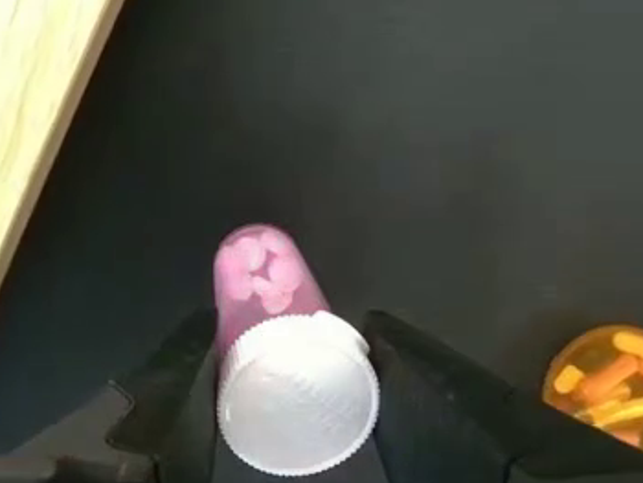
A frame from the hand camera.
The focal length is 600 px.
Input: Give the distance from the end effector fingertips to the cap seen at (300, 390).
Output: Approximately 22 mm.
